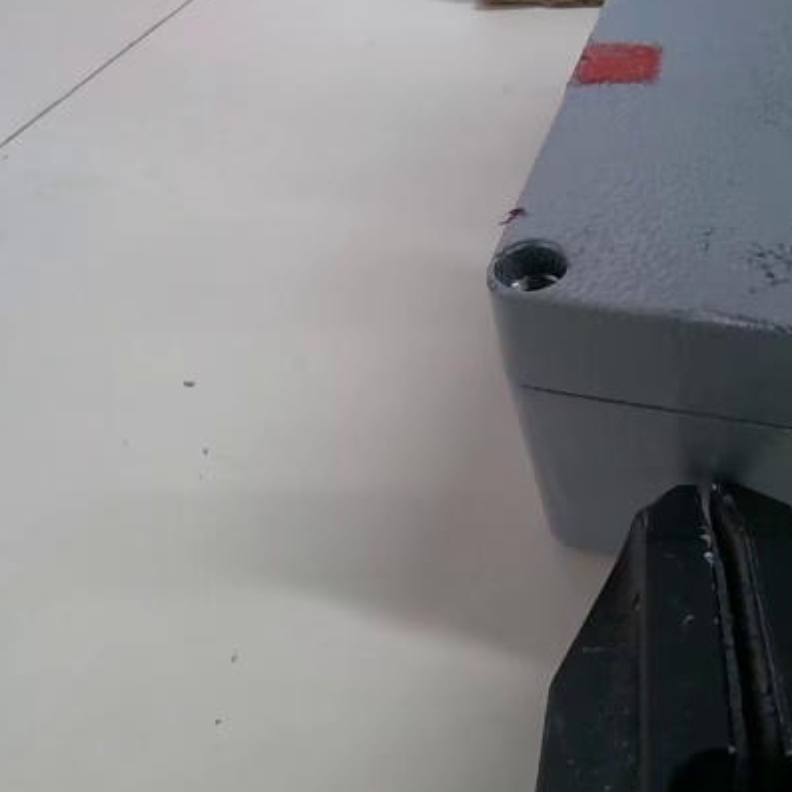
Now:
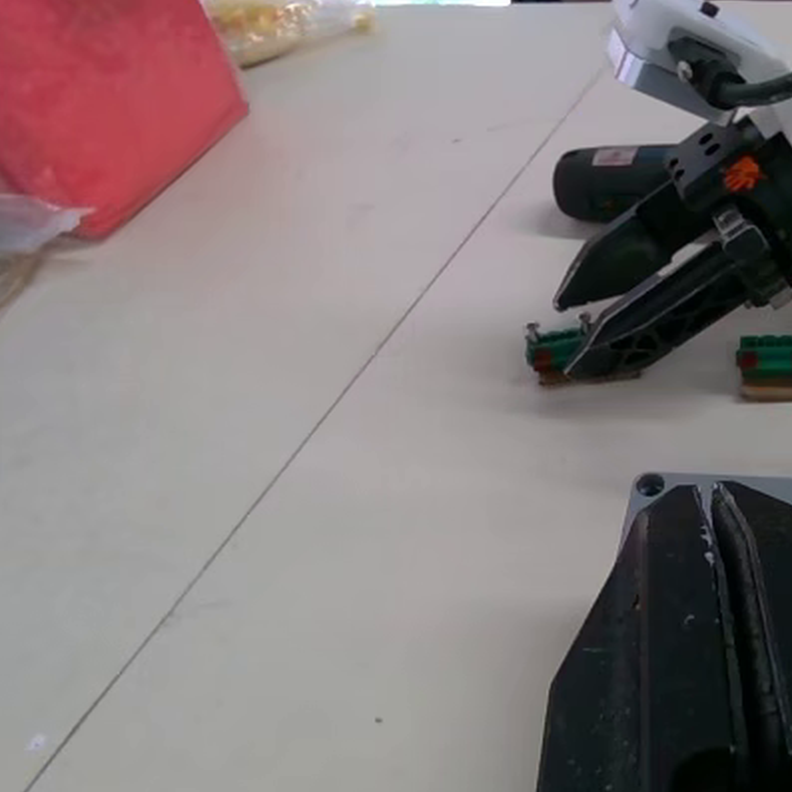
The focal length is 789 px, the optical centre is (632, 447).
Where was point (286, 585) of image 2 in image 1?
[81, 219]
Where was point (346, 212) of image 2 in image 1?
out of view
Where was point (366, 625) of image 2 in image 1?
[193, 271]
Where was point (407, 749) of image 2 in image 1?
[234, 428]
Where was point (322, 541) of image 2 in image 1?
[144, 170]
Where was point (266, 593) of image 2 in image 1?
[50, 228]
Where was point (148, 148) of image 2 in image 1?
out of view
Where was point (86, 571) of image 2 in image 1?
out of view
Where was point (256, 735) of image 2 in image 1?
[3, 403]
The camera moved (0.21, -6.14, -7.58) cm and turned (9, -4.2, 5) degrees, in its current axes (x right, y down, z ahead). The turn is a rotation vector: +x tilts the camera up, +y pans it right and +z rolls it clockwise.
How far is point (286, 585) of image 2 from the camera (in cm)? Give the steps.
In image 1: (81, 219)
Lens distortion: too large to triangulate
Estimated depth ~ 27.3 cm
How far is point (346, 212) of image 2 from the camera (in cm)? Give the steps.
In image 1: out of view, so can't triangulate
Estimated depth ~ 44.5 cm
